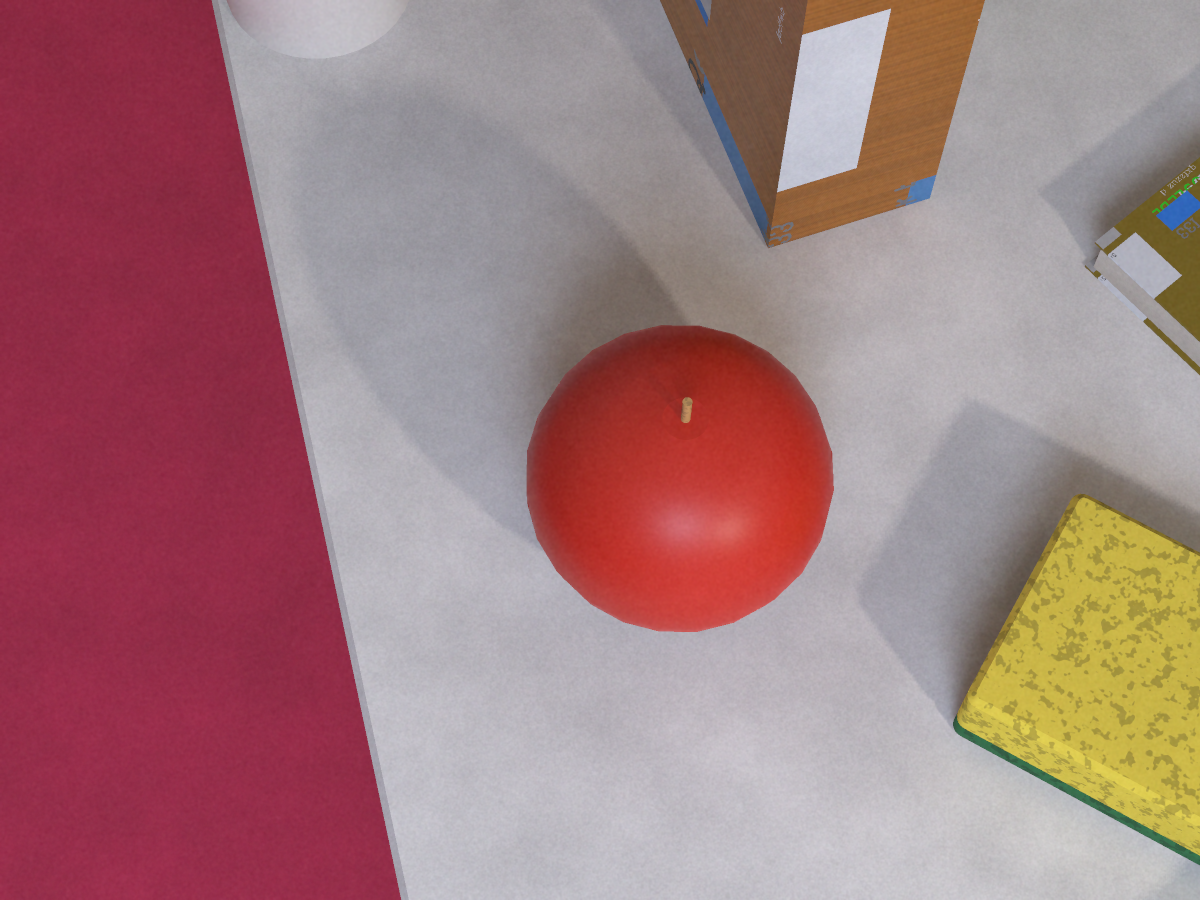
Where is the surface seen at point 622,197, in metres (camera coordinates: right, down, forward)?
(0.007, -0.077, 0.718)

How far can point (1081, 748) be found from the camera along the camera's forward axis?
61.8 cm

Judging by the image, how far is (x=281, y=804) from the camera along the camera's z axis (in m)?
1.257

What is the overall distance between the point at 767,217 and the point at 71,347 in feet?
2.479

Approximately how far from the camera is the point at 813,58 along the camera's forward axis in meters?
0.619

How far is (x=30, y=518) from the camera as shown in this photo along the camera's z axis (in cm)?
132.2

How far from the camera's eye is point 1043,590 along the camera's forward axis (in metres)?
0.636

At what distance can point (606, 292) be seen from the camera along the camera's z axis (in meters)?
0.704

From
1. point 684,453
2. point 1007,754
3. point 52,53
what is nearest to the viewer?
point 684,453

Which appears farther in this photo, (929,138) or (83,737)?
(83,737)

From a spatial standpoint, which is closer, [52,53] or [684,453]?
[684,453]

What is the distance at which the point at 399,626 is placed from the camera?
660 millimetres

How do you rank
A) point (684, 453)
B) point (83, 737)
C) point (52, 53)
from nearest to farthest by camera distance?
1. point (684, 453)
2. point (83, 737)
3. point (52, 53)

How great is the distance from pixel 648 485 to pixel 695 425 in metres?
0.020

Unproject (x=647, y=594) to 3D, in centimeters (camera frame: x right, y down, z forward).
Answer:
(1.2, 3.8, 61.1)

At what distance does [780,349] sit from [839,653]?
0.096 metres

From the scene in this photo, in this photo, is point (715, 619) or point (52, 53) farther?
point (52, 53)

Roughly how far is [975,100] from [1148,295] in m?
0.087

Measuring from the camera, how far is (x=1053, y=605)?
24.99 inches

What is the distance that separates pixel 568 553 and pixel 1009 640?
0.121m

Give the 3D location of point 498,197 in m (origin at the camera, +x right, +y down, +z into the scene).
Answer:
(-0.031, -0.077, 0.717)

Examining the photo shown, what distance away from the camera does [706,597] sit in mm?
611

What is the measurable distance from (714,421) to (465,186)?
0.154m
